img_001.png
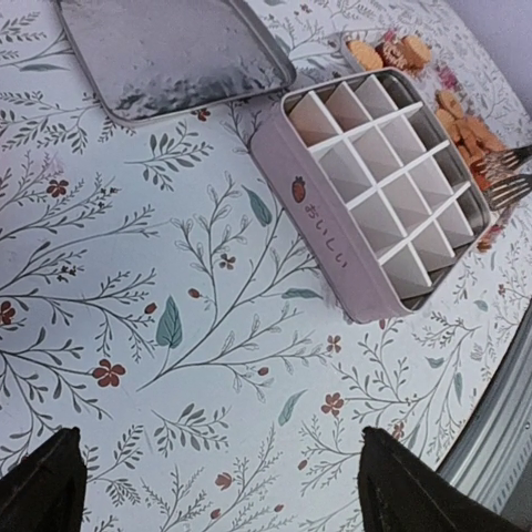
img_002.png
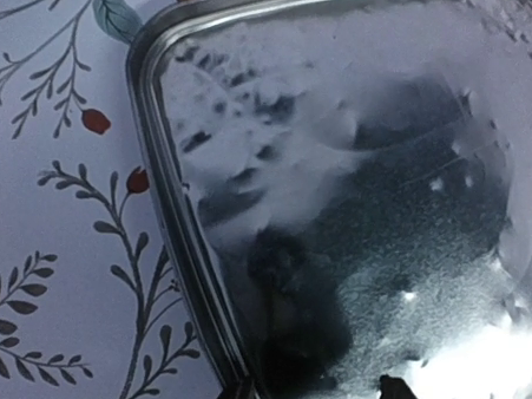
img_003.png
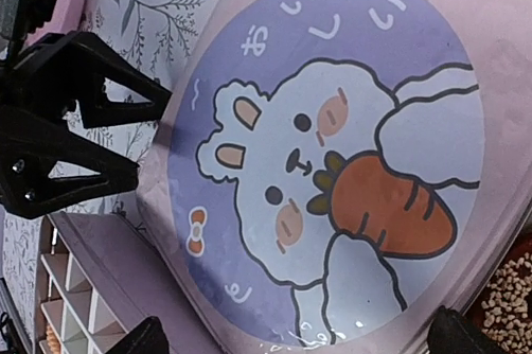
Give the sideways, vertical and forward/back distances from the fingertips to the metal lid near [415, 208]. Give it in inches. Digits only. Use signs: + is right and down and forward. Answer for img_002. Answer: +1.2, -1.2, +1.8
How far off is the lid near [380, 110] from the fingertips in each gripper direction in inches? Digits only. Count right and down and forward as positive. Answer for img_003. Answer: +1.1, -1.9, +2.2
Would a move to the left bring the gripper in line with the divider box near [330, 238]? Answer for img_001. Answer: no
